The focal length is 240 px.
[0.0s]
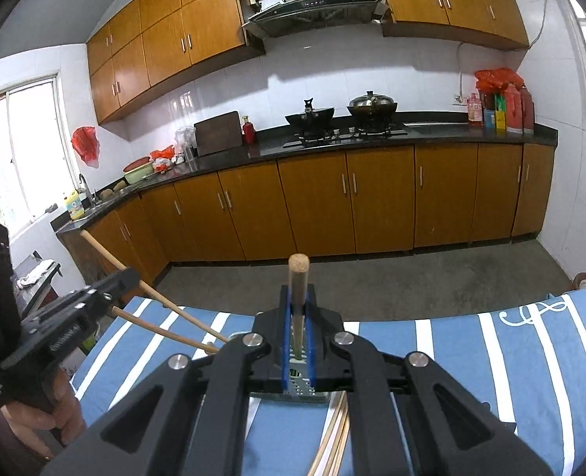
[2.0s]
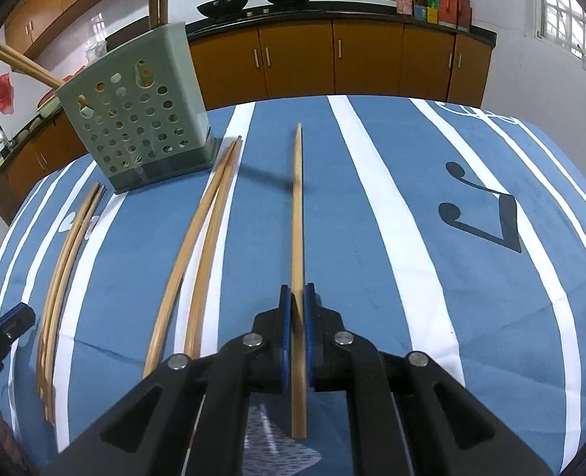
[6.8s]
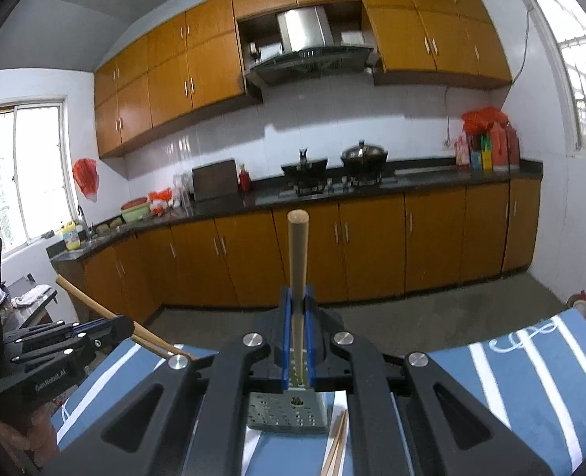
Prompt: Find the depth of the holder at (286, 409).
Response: Around 25 cm.

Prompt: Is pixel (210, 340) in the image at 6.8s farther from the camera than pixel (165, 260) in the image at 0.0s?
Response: No.

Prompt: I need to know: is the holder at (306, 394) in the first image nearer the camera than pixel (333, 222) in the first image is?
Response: Yes.

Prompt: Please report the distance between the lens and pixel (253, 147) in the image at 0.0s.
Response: Around 158 cm.

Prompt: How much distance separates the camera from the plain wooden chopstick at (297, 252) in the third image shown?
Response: Around 9 cm.

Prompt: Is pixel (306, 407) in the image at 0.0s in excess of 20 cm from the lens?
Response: Yes.

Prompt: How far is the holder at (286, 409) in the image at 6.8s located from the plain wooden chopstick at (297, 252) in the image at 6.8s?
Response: Around 26 cm.

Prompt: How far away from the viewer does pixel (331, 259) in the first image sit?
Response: Around 161 cm.

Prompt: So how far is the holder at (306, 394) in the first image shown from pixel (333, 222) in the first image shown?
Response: Around 120 cm.

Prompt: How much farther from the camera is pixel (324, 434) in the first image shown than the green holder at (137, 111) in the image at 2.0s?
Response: 9 cm.

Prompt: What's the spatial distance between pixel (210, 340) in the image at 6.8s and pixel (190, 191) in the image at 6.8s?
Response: Around 125 cm.

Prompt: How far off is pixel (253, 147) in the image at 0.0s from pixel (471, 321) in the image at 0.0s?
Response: Around 159 cm.

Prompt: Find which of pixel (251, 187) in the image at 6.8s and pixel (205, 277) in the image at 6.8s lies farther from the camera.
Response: Pixel (251, 187) in the image at 6.8s.

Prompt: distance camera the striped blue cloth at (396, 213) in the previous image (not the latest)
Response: Around 16 cm.

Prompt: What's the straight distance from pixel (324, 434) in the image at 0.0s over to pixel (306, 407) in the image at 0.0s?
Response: Around 5 cm.

